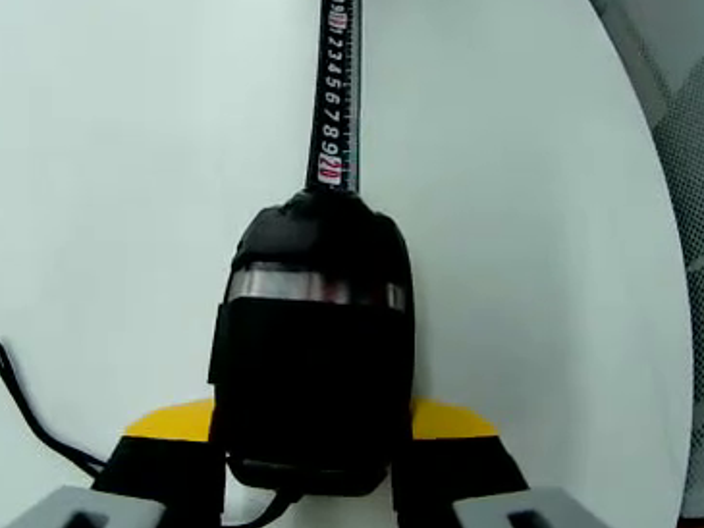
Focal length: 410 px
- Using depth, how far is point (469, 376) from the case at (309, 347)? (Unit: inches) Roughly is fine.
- 4 in
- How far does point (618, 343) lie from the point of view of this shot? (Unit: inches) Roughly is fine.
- 7 in
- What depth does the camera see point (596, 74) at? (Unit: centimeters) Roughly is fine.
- 22 cm
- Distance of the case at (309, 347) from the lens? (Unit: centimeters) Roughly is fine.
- 8 cm
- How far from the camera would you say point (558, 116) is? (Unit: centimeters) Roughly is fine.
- 21 cm
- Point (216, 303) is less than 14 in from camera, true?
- yes
